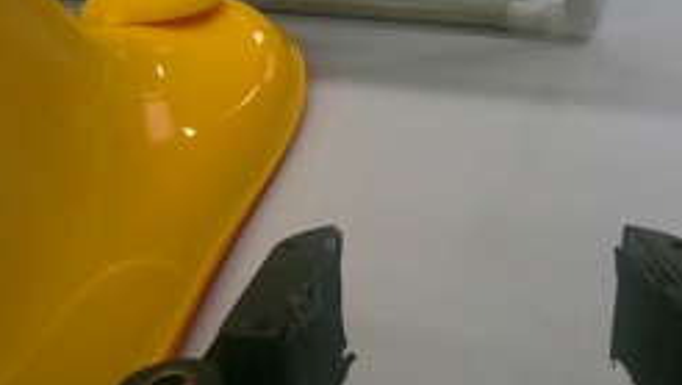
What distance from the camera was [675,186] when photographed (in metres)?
0.17

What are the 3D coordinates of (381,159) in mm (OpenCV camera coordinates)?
(15, -12, 213)

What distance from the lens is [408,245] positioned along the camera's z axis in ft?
0.61

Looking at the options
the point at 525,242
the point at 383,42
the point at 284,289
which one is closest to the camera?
the point at 284,289

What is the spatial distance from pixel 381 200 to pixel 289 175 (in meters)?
0.04

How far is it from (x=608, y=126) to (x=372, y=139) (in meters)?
0.08

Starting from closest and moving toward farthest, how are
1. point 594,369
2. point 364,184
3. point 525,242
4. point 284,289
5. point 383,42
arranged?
point 284,289
point 594,369
point 525,242
point 364,184
point 383,42

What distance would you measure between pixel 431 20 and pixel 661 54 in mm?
95

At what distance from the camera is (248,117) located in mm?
210

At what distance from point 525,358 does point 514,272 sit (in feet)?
0.09

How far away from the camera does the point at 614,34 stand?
0.757ft

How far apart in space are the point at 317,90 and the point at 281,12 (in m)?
0.07

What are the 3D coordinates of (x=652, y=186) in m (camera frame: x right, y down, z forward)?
(0.097, -0.002, 0.177)

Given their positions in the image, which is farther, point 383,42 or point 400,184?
point 383,42

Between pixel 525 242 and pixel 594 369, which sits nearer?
pixel 594 369

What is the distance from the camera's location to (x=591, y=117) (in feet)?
0.66

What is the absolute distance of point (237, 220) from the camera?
0.655 feet

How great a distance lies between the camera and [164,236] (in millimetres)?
197

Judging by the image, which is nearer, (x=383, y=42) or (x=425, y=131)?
(x=425, y=131)

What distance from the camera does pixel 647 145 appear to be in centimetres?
18.8

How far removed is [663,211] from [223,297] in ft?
0.45

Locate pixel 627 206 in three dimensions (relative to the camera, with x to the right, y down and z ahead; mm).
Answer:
(88, 4, 174)

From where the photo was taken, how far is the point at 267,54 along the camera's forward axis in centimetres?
22.6
